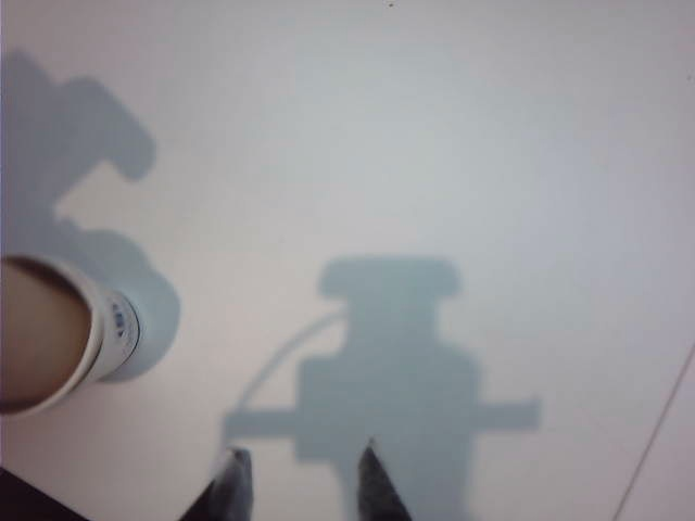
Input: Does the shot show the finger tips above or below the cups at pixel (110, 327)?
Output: Below
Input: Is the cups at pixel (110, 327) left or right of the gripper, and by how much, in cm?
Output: left: 11.4
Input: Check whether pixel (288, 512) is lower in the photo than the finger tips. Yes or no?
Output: Yes
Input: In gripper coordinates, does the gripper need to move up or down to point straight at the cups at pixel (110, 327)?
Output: down
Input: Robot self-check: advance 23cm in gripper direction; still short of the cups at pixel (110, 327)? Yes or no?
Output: No
